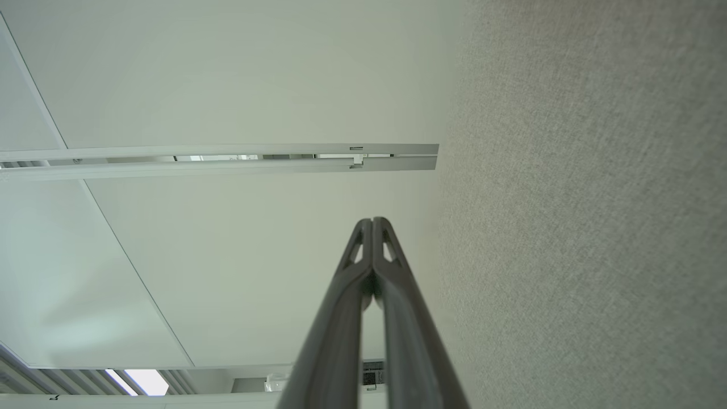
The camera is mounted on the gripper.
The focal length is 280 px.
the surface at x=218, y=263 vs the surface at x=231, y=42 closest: The surface at x=231, y=42
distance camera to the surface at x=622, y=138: 13.0 centimetres
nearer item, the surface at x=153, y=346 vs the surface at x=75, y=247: The surface at x=75, y=247
